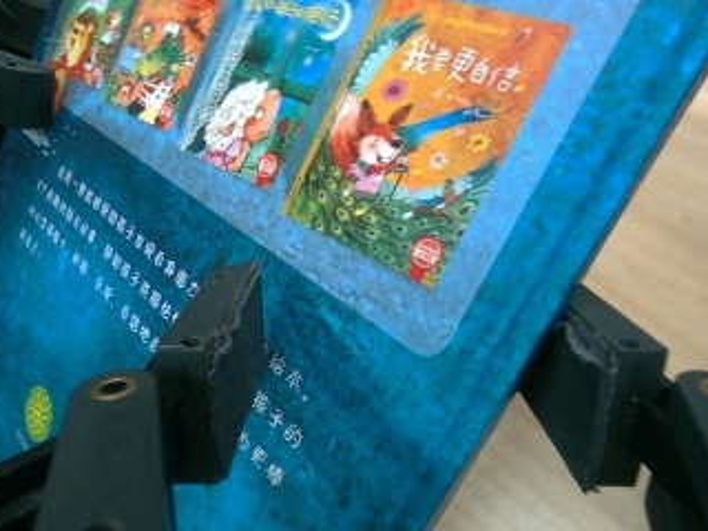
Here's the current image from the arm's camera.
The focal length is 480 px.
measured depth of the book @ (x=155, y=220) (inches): 5.3
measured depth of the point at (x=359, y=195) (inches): 3.5
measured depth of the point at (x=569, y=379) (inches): 2.9
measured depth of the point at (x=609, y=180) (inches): 2.7
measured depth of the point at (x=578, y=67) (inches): 2.8
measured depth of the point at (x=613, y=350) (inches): 2.6
